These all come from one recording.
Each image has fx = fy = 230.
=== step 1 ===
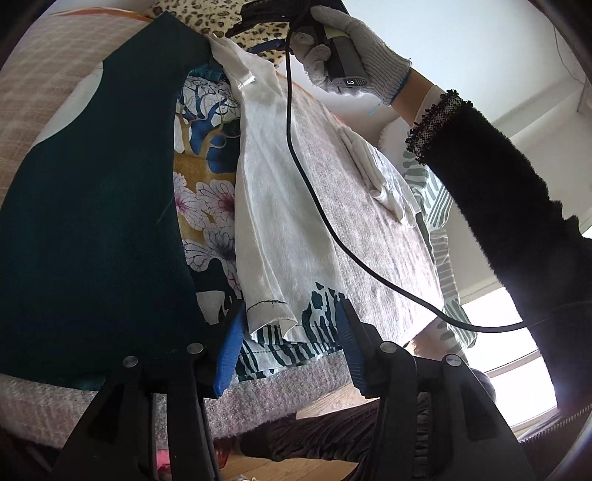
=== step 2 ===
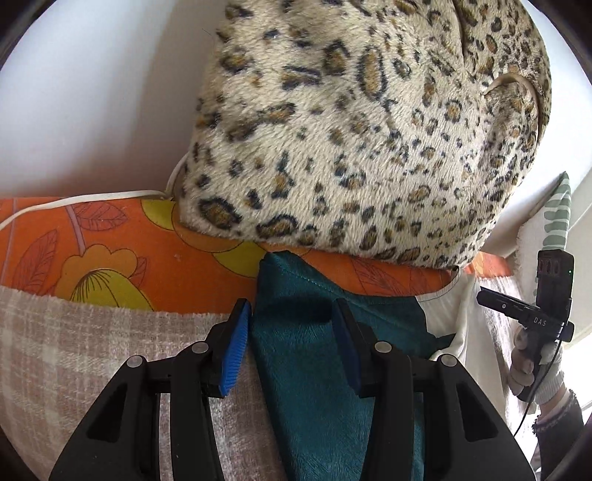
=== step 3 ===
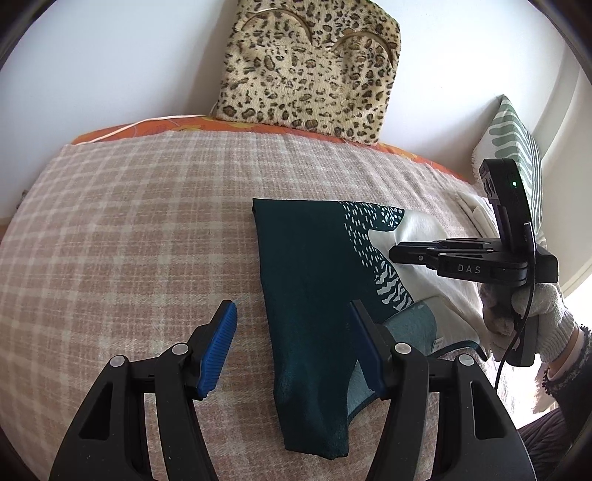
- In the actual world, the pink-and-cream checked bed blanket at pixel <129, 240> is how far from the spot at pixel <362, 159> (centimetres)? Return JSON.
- {"answer_cm": 39.6}
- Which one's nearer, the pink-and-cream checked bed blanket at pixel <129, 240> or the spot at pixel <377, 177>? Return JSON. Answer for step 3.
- {"answer": "pink-and-cream checked bed blanket at pixel <129, 240>"}
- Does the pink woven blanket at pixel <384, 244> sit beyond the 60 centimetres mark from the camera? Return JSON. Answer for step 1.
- {"answer": false}
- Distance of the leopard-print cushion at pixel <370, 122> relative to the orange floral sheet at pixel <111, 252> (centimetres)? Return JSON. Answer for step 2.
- {"answer_cm": 18.2}
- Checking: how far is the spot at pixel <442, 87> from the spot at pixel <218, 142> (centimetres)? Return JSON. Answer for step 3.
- {"answer_cm": 67.5}
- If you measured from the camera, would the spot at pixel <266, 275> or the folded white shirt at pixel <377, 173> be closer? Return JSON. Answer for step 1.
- {"answer": "spot at pixel <266, 275>"}
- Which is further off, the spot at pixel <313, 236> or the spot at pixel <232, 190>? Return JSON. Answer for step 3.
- {"answer": "spot at pixel <232, 190>"}
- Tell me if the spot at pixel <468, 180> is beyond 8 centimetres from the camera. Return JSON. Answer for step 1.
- {"answer": true}
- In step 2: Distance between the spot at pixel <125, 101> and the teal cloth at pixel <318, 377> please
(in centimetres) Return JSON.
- {"answer_cm": 26.4}
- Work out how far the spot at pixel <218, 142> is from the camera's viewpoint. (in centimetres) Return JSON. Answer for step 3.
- {"answer_cm": 32.7}
